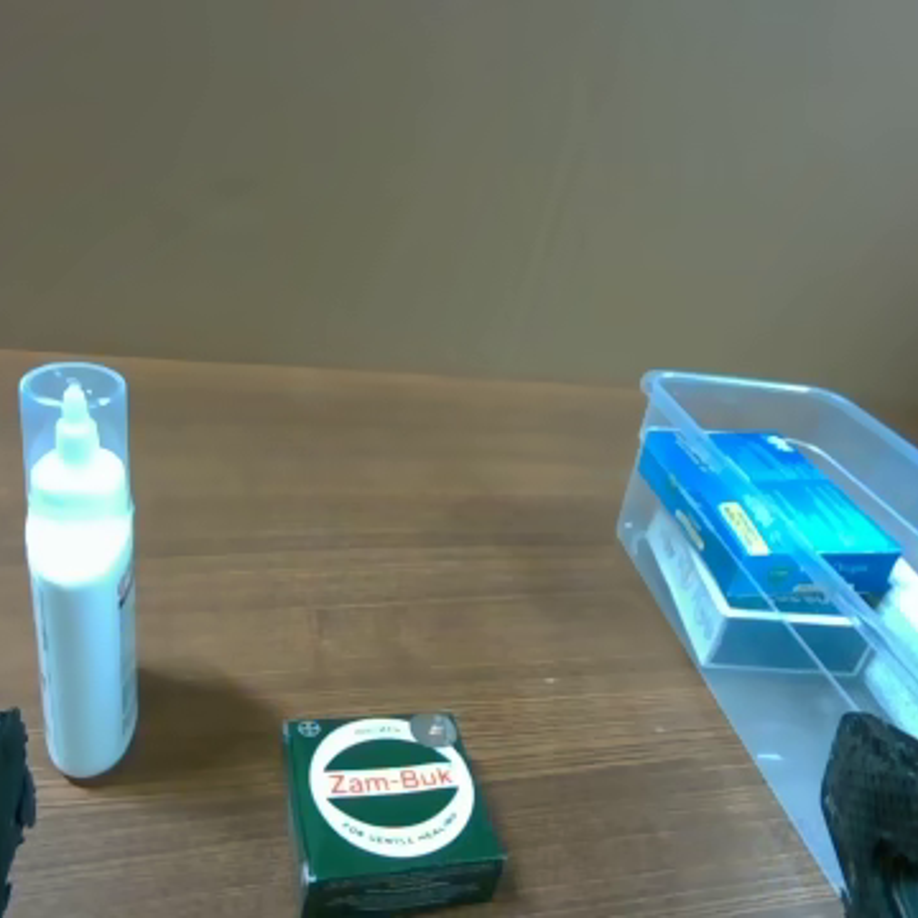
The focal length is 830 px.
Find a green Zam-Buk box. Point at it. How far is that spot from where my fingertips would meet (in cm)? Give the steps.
Where the fingertips would meet: at (426, 755), depth ≈ 9.5 cm
Green Zam-Buk box: at (399, 852), depth ≈ 25.6 cm
Forward = object depth − fingertip depth = 25.6 − 9.5 = 16.1 cm
Right of the fingertips ≈ -1.0 cm
Down from the fingertips ≈ 8.8 cm
Total distance = √(forward² + right² + down²) = √(16.1² + (-1.0)² + 8.8²) = 18.4 cm
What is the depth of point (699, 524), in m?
0.40
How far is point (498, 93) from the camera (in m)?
0.55
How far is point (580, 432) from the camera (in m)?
0.61
